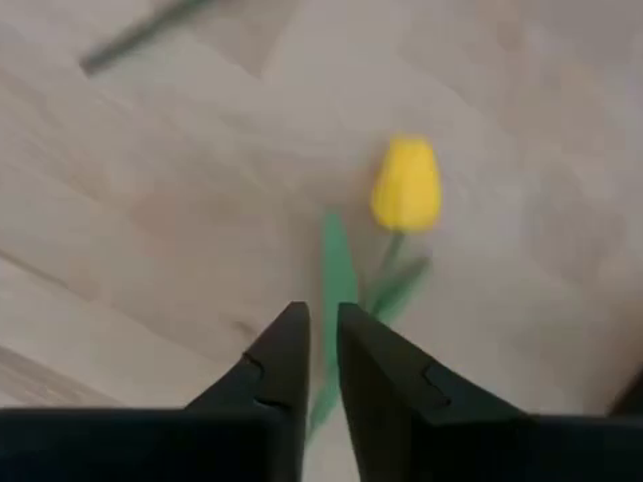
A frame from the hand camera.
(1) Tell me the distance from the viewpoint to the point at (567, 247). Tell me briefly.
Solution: It's about 255 millimetres away.
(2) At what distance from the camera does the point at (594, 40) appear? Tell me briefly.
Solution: I'd estimate 234 millimetres.
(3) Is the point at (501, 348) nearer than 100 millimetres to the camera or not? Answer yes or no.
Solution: No
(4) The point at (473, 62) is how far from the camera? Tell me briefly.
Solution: Roughly 225 millimetres.
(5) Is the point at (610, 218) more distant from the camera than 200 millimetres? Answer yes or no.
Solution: Yes
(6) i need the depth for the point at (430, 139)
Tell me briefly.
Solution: 230 millimetres.
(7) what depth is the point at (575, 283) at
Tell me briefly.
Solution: Estimated at 260 millimetres.
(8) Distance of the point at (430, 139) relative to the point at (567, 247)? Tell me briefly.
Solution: roughly 102 millimetres
